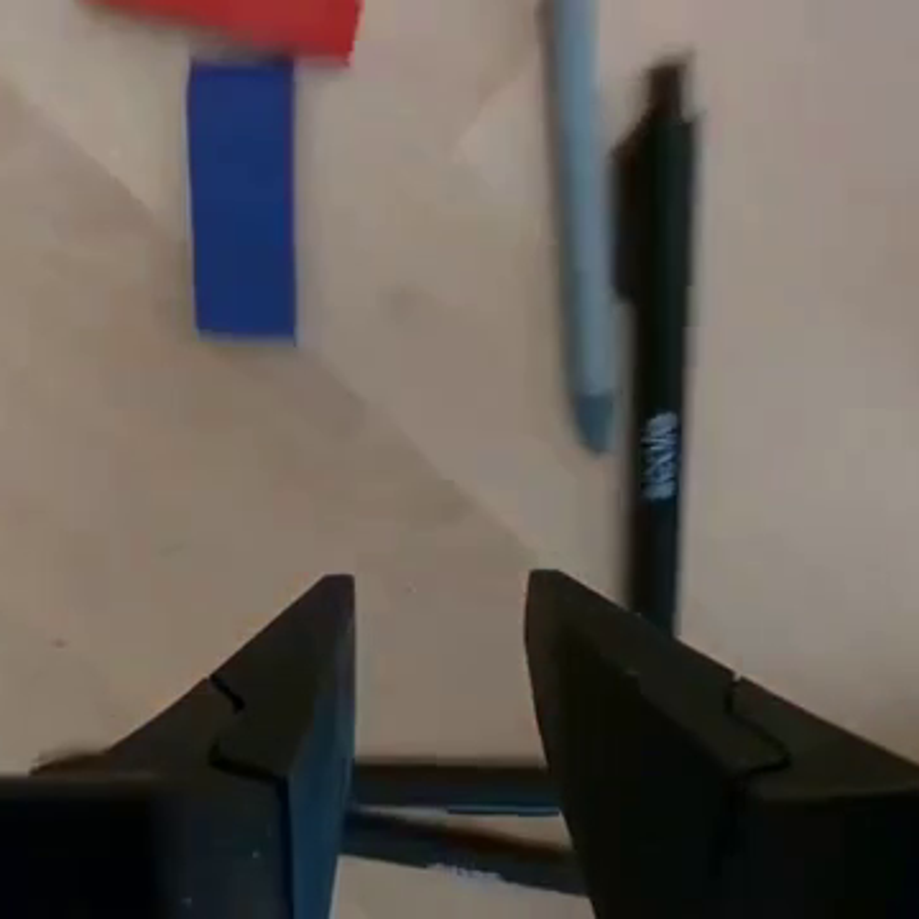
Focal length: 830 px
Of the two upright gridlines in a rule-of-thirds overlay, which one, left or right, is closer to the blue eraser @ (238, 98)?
left
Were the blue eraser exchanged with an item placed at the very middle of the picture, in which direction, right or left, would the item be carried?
left
